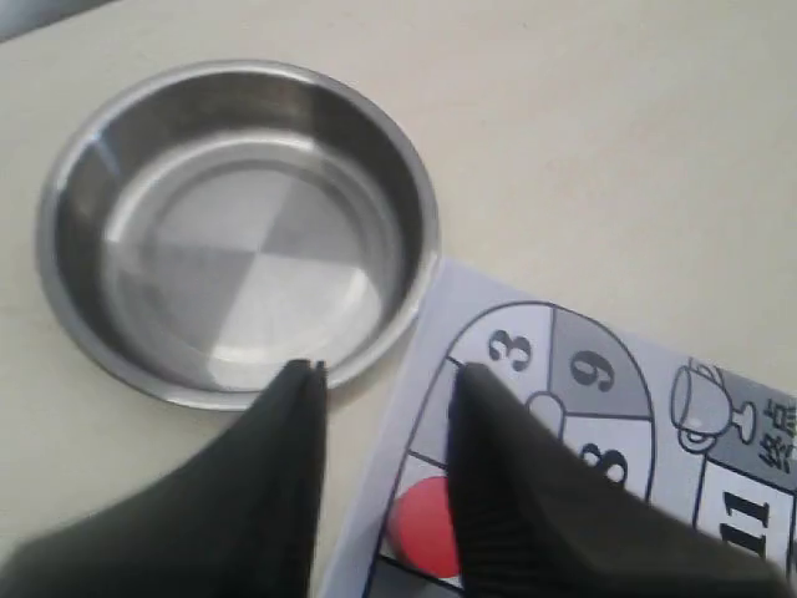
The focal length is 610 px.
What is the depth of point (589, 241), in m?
0.343
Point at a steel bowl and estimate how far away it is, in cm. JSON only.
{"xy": [239, 224], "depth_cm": 32.8}
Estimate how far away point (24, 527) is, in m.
0.262
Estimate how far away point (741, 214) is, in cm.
35.8
